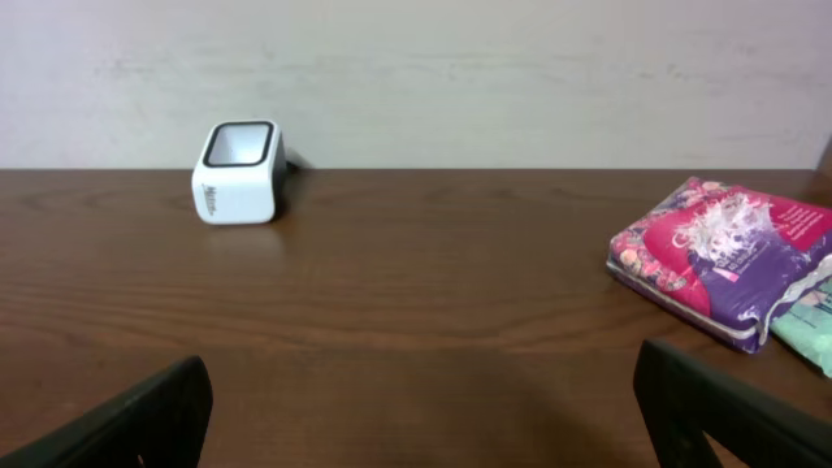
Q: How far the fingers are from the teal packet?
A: approximately 35.4 cm
